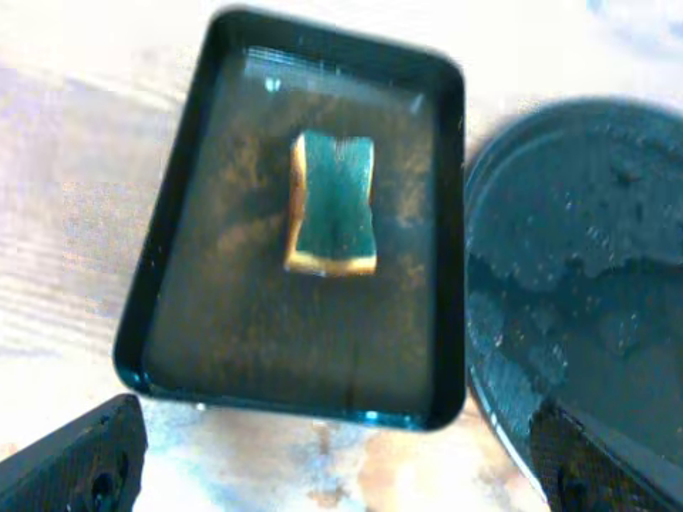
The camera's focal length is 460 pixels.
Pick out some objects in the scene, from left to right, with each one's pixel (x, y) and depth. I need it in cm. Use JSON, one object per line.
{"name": "black rectangular tray", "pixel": [212, 315], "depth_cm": 27.6}
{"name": "green sponge", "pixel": [330, 225], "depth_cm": 28.4}

